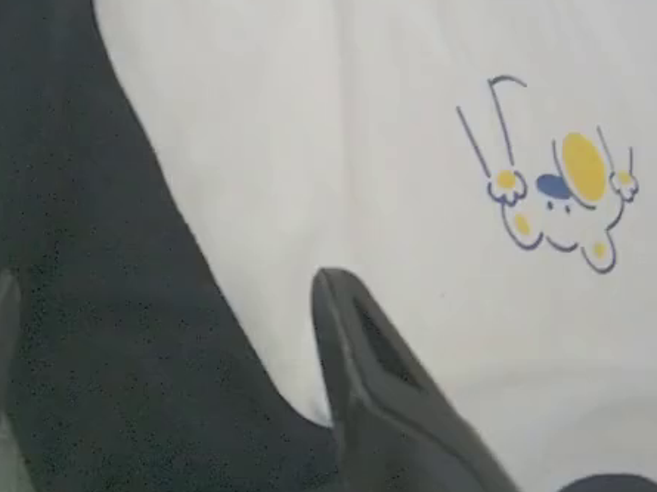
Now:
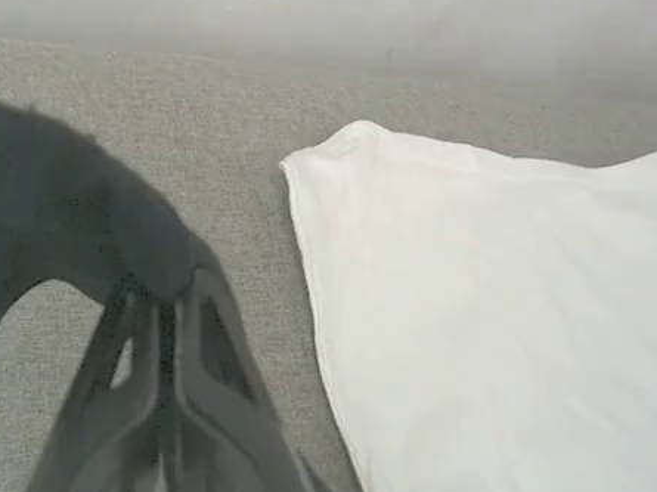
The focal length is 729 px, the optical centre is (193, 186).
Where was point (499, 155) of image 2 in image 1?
out of view
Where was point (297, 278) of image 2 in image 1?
out of view
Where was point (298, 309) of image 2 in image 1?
out of view
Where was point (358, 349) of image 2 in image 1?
out of view
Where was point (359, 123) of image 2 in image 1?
out of view
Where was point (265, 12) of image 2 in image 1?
out of view
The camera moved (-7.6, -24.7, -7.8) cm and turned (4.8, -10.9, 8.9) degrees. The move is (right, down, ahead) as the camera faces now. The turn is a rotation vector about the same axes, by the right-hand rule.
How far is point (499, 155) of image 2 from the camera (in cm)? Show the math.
Same point in image 1: out of view, so can't triangulate
Depth by eye ≈ 42.6 cm
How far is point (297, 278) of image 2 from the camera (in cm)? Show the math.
Same point in image 1: out of view, so can't triangulate
Depth by eye ≈ 34.3 cm
